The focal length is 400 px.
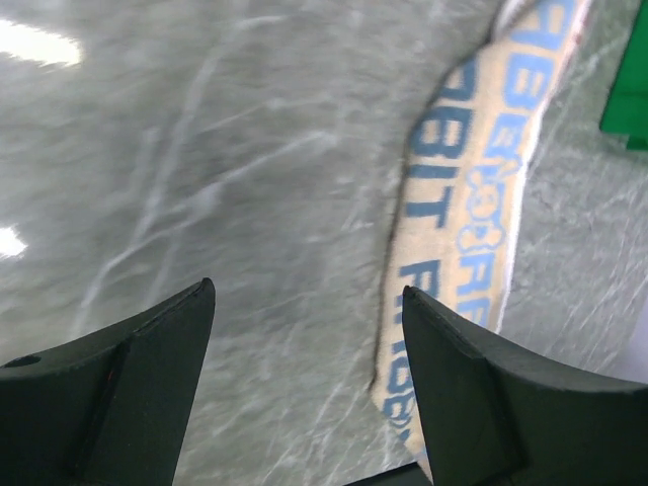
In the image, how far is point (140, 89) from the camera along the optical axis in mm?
197

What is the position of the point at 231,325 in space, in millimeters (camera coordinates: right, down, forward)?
(-61, 53, 263)

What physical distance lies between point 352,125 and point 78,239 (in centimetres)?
17.6

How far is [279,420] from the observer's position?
31.0 centimetres

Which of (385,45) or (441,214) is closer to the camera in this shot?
(385,45)

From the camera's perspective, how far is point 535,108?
0.975 ft

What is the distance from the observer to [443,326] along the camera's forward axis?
101mm

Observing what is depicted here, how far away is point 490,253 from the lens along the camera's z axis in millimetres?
342

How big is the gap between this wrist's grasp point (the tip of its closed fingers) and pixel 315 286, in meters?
0.14

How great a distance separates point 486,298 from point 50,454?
1.128ft

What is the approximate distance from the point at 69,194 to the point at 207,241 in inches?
2.92

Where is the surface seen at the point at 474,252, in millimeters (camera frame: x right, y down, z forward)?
(128, 6, 332)

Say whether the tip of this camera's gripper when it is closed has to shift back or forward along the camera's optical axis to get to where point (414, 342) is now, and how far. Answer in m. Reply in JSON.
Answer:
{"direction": "back", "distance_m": 0.019}

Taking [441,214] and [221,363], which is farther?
[441,214]

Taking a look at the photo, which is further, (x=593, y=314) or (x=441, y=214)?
(x=593, y=314)

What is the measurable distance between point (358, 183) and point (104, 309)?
0.18 metres

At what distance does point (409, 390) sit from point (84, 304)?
26.1 cm

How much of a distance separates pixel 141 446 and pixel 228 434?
0.22 m

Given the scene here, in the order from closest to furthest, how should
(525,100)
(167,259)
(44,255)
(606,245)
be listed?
(44,255) < (167,259) < (525,100) < (606,245)

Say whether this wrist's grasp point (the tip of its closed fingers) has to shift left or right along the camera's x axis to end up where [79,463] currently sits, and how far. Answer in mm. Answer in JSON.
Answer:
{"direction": "left", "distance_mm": 39}

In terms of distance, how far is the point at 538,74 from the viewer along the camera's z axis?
28.6 centimetres

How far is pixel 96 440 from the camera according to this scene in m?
0.07

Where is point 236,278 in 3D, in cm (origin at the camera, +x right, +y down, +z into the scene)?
(-5.5, 2.1, 25.4)

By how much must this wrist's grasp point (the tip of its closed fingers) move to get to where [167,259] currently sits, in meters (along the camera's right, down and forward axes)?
(-0.084, -0.010, 0.080)

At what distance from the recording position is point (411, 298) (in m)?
0.14

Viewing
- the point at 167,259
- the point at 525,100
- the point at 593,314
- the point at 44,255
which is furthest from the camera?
the point at 593,314

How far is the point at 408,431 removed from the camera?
377 millimetres
